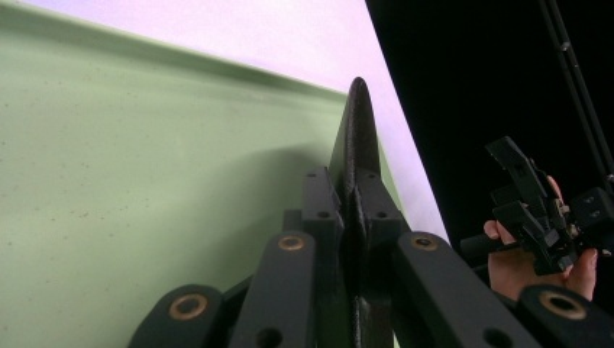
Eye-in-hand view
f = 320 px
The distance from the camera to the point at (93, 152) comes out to 112 millimetres.
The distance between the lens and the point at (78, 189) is 106 millimetres.
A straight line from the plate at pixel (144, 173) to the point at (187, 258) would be 40 millimetres long.
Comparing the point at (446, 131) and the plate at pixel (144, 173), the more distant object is the point at (446, 131).
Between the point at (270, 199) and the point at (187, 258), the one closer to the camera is the point at (187, 258).
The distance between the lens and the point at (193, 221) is 140 millimetres.
